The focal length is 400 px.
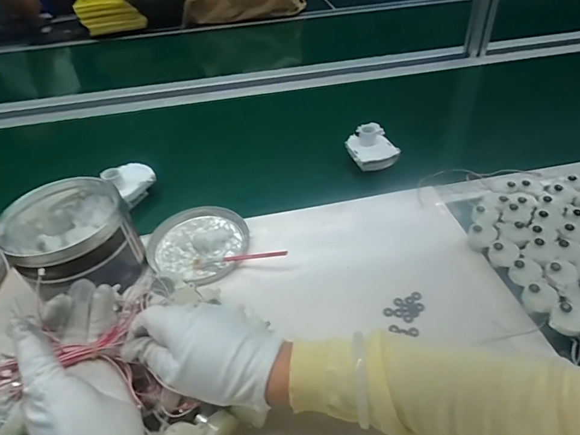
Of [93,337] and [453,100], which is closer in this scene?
[93,337]

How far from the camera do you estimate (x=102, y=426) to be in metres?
0.285

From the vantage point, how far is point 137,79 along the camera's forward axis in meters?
1.263

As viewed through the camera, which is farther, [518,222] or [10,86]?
[10,86]

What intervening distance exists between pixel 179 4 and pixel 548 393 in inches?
47.64

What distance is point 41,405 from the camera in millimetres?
274

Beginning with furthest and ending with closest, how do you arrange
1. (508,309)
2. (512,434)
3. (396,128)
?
(396,128), (508,309), (512,434)

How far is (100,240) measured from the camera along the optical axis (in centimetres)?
44.5

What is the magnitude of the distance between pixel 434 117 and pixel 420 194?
1.567 ft

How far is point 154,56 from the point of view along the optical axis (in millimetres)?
1211

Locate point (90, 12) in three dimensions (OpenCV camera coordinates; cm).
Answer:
(-56.8, -58.5, 115.5)

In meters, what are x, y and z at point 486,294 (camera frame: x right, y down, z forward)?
(0.223, 0.088, 0.440)

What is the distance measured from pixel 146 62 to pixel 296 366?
1.181 metres

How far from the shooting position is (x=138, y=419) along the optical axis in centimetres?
31.7

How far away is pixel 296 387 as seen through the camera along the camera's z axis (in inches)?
11.84

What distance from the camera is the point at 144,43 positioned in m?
1.198

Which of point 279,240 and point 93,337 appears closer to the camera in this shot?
point 93,337

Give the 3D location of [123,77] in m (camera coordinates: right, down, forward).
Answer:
(-0.525, -0.442, 1.272)

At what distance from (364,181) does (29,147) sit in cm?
82.2

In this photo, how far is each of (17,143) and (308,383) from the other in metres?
0.859

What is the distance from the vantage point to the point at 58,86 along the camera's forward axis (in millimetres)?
1471

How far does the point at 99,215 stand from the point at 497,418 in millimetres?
473

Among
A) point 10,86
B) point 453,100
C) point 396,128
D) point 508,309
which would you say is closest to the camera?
point 508,309
